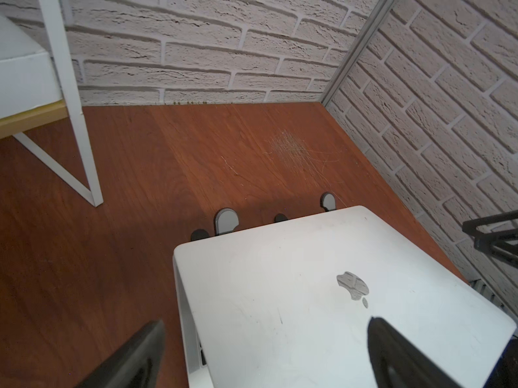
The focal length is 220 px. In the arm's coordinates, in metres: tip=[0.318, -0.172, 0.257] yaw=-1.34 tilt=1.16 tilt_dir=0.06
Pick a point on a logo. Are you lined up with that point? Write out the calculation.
Logo: pixel (349, 281)
Spot straight below the gripper: (225, 348)
Gap right in the picture ≈ 0.123 m
Gap up in the picture ≈ 0.060 m
Picture right, in the arm's axes = (cos(yaw), sin(yaw)) = (cos(-1.34), sin(-1.34)) = (0.229, -0.973)
Picture up, in the arm's axes = (-sin(yaw), cos(yaw)) = (0.973, 0.229)
Move = gap right × picture right + gap up × picture up = 0.123 × (0.229, -0.973) + 0.060 × (0.973, 0.229) = (0.087, -0.106) m
Goal = tip + move = (0.318, -0.172) + (0.087, -0.106) = (0.405, -0.278) m
Length of the move = √(0.087² + (-0.106)²) = 0.137 m
Lined up (within 0.02 m)? 0.137 ≥ 0.02, so no
